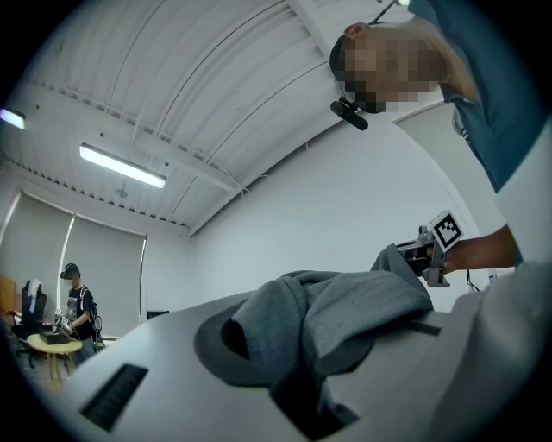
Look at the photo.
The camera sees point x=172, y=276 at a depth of 208.4 cm.
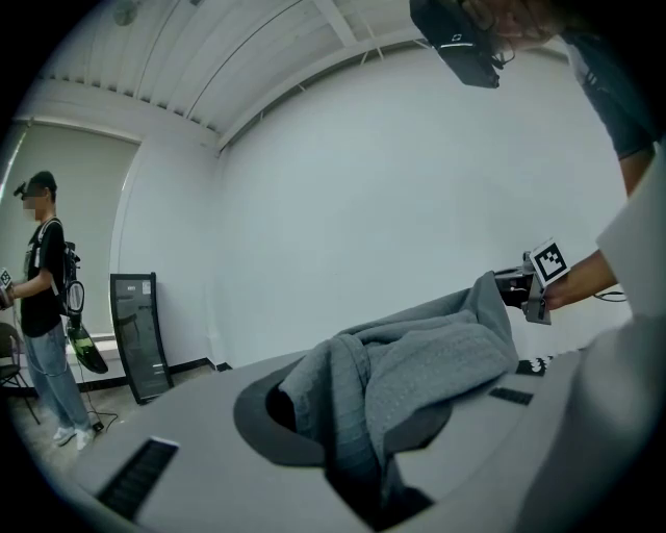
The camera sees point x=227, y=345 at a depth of 129.8 cm.
